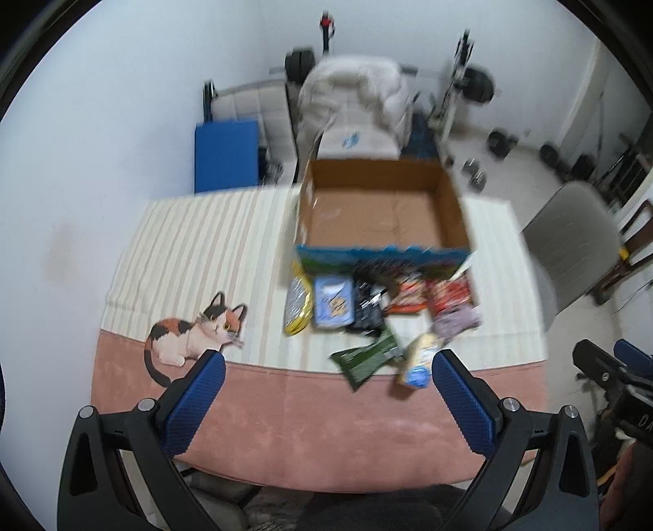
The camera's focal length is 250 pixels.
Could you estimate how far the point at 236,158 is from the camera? approximately 93.5 cm
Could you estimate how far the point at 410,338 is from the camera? approximately 45.3 cm
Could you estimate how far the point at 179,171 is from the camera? approximately 81.6 cm
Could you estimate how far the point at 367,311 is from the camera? approximately 46.4 cm
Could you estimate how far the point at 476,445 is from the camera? approximately 6.4 cm
